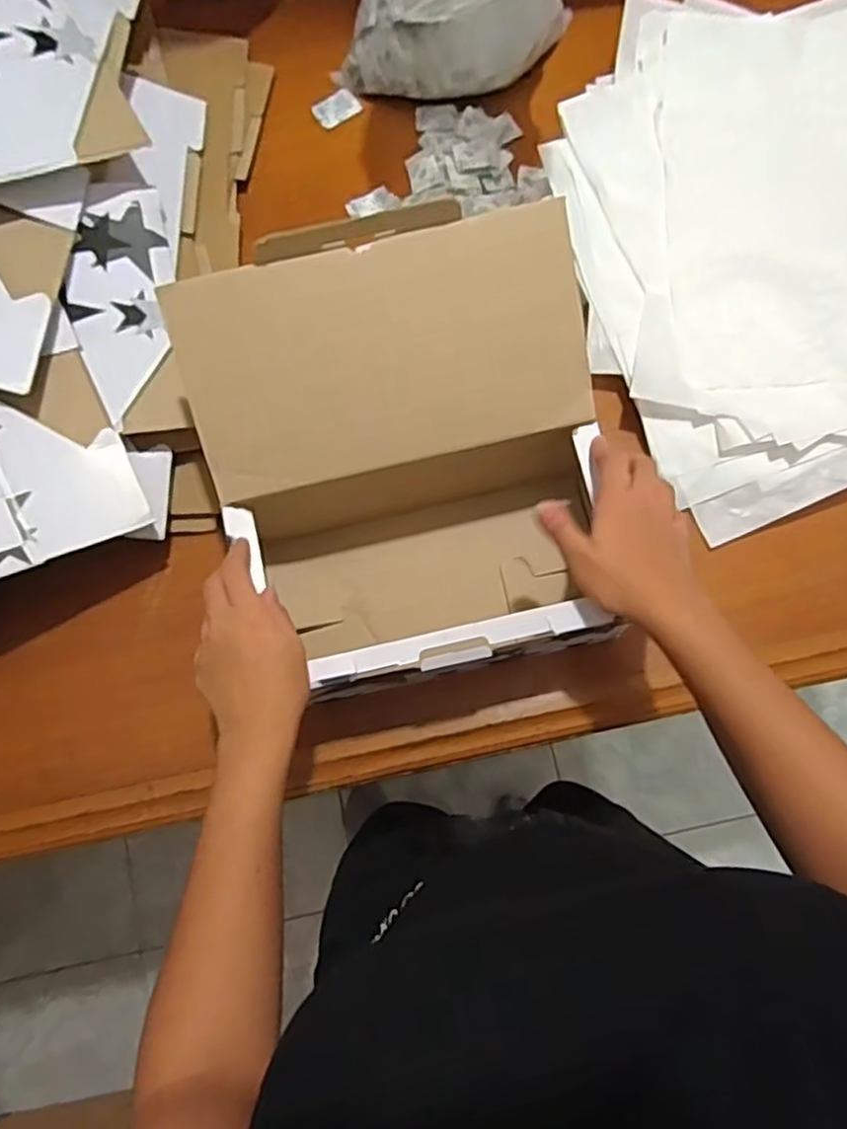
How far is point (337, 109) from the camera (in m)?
0.67
